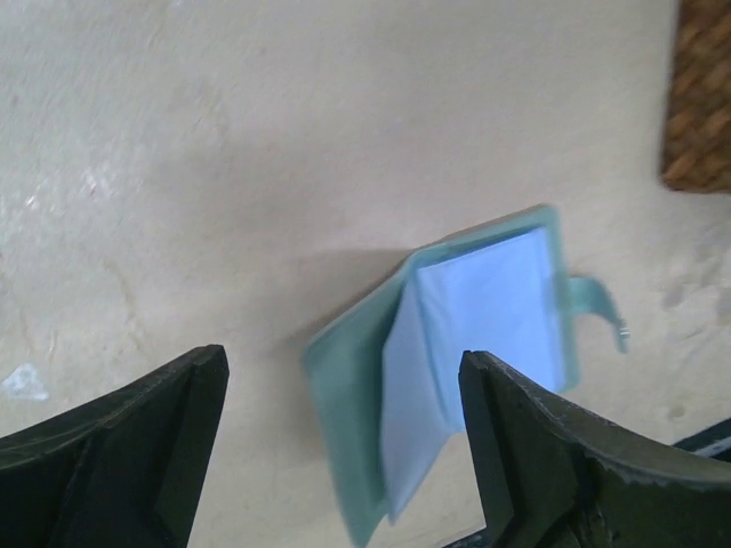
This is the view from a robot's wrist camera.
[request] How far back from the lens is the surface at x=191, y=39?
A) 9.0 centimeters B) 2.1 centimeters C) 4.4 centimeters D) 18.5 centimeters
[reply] D
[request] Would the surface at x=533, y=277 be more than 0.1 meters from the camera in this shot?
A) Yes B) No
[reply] A
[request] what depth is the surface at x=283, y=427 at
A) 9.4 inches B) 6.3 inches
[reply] A
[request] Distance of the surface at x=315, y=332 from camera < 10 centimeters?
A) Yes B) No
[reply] B
